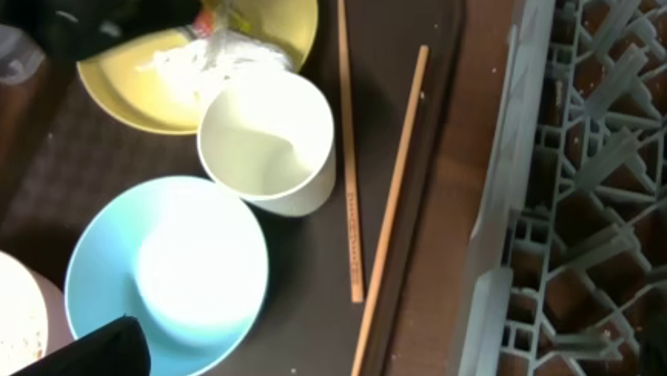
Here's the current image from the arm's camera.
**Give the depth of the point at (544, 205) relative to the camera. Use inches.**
12.3 inches

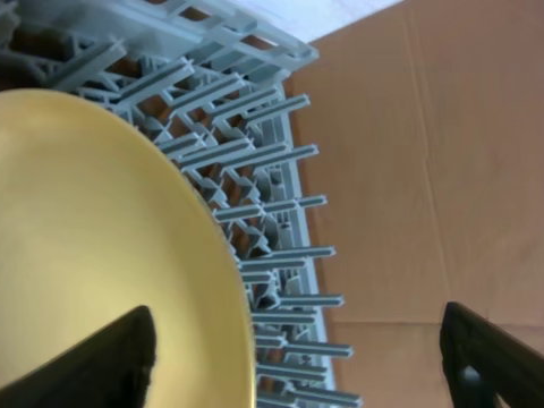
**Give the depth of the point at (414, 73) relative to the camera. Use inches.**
17.1 inches

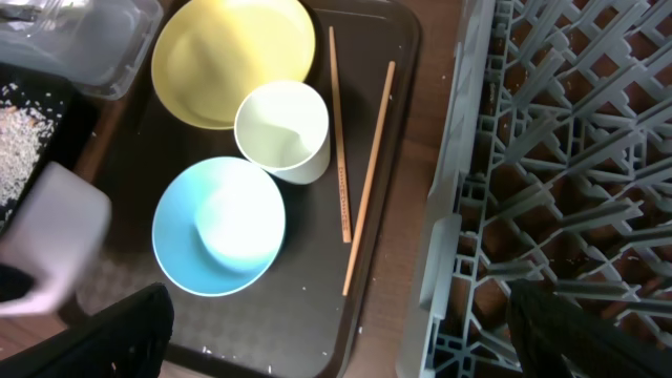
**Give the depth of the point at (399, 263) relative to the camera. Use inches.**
12.3 inches

